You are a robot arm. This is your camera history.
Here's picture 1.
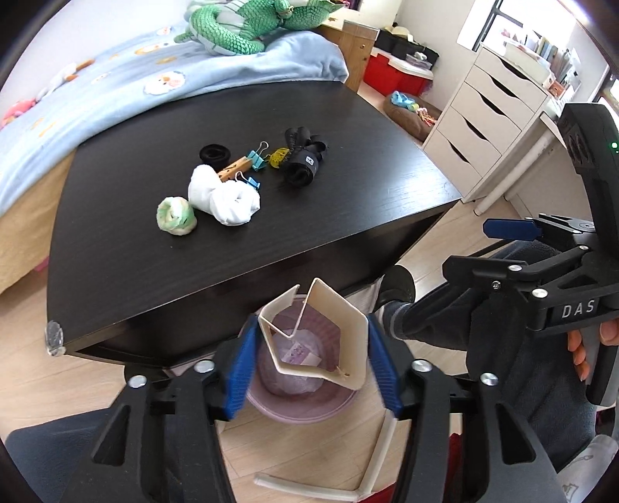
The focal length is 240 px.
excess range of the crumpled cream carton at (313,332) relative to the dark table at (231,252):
12.4 inches
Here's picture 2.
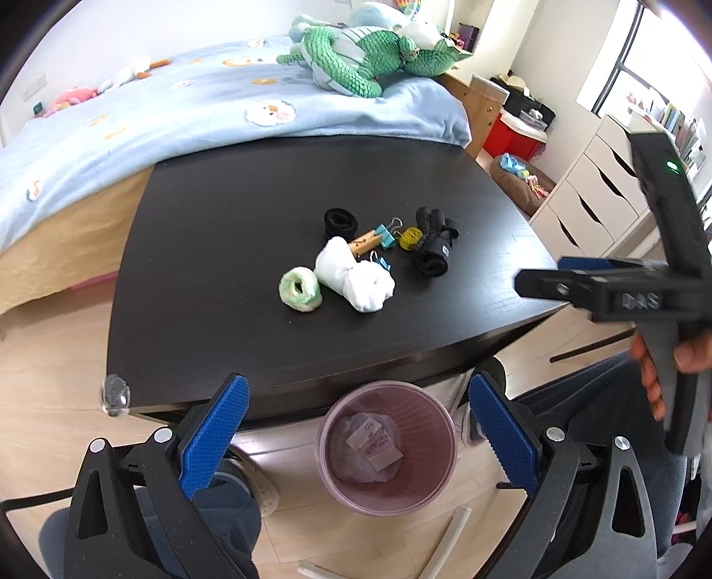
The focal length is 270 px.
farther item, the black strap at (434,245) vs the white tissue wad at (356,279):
The black strap
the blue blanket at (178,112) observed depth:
13.4 inches
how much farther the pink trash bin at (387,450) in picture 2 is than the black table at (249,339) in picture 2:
11.3 inches
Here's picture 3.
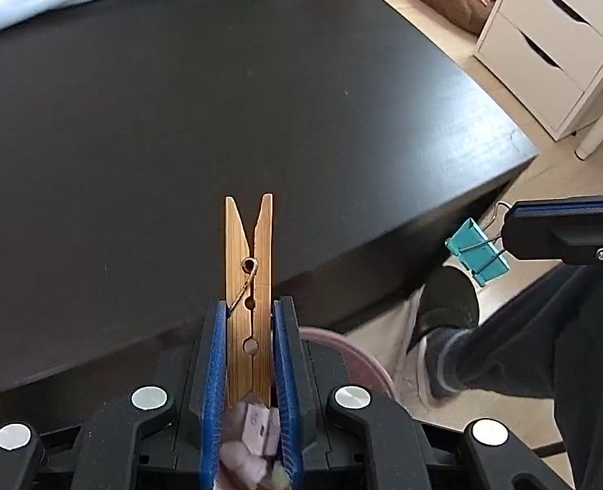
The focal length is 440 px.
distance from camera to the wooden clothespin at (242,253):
4.8 inches
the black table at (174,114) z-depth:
13.2 inches
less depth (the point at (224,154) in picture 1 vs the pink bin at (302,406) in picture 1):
The point at (224,154) in picture 1
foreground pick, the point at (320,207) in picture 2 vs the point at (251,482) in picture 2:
The point at (320,207) in picture 2
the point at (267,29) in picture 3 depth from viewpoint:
16.2 inches
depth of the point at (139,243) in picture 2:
9.5 inches
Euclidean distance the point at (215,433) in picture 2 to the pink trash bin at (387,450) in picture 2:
20.1 inches
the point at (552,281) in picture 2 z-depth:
5.0 inches
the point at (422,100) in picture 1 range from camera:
47.6 inches
